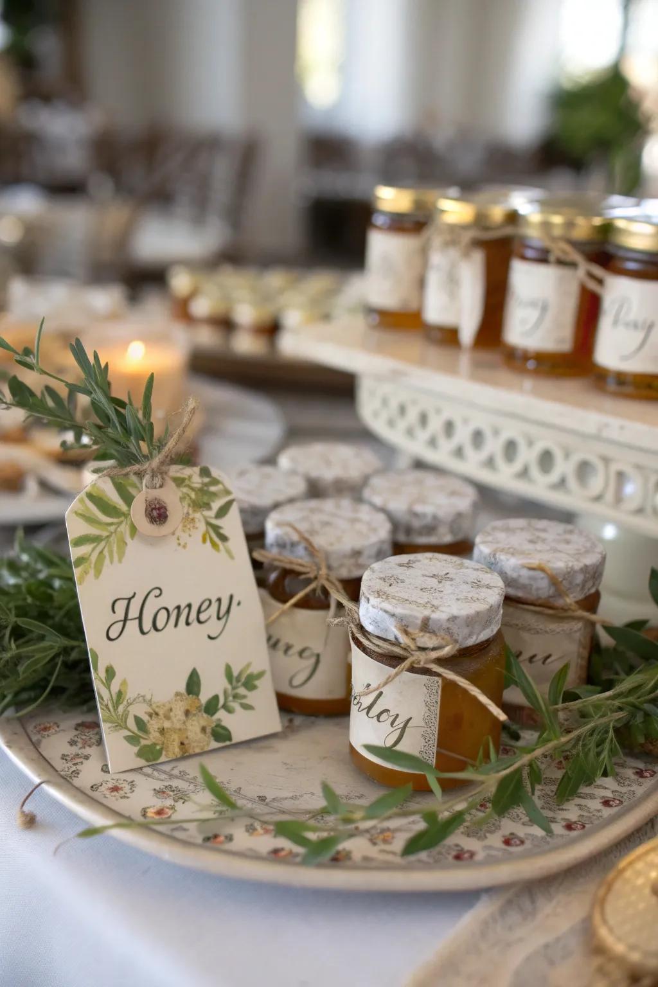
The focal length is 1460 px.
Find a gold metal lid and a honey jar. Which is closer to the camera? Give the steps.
Gold metal lid: at (566, 218), depth ≈ 63.9 cm
Honey jar: at (422, 689), depth ≈ 50.7 cm
Depths: 50.7 < 63.9
Closer to the camera: honey jar
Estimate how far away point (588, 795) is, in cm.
52.8
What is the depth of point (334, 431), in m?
0.961
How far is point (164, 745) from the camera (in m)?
0.542
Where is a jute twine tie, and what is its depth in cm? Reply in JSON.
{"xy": [364, 635], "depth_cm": 51.5}
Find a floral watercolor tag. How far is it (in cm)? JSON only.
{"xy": [169, 622], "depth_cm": 55.0}
